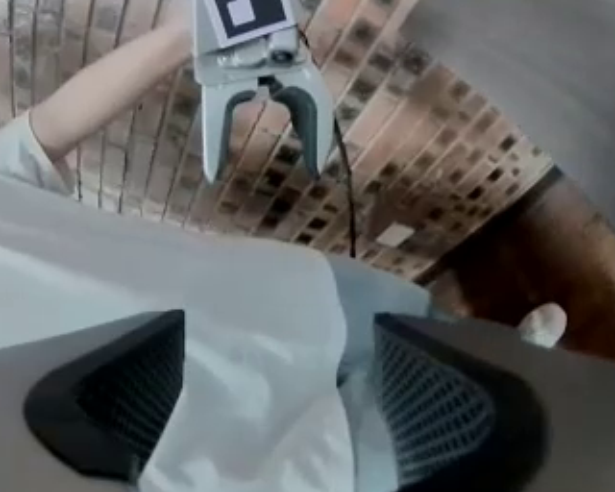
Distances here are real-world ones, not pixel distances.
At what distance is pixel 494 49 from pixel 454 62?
0.06 m

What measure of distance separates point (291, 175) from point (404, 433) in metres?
0.64

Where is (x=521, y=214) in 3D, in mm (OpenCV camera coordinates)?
(724, -75, 877)

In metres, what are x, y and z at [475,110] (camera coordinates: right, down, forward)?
(0.386, -0.284, 0.561)

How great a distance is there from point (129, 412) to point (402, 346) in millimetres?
77

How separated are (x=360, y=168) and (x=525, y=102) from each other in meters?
0.47

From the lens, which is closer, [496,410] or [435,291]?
[496,410]

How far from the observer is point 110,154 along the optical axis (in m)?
0.57

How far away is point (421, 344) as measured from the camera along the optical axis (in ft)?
0.25

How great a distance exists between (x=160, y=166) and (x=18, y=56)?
1.317ft

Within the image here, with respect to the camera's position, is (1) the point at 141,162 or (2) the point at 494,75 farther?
(1) the point at 141,162

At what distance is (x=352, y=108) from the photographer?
54.1cm

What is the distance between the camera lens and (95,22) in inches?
12.70

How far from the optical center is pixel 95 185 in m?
0.64

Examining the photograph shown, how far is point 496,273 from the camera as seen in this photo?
0.95 m

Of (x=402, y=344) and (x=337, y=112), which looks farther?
(x=337, y=112)

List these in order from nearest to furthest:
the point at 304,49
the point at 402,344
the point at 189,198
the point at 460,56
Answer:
the point at 402,344 → the point at 304,49 → the point at 460,56 → the point at 189,198

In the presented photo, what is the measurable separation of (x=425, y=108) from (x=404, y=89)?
7.3 centimetres

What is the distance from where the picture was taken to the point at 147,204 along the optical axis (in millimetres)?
717

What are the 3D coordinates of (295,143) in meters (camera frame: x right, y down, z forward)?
(-0.025, -0.222, 0.600)

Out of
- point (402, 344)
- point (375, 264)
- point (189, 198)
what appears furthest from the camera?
point (375, 264)

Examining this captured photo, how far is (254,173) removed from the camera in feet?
2.18

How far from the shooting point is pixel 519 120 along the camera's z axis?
223 millimetres
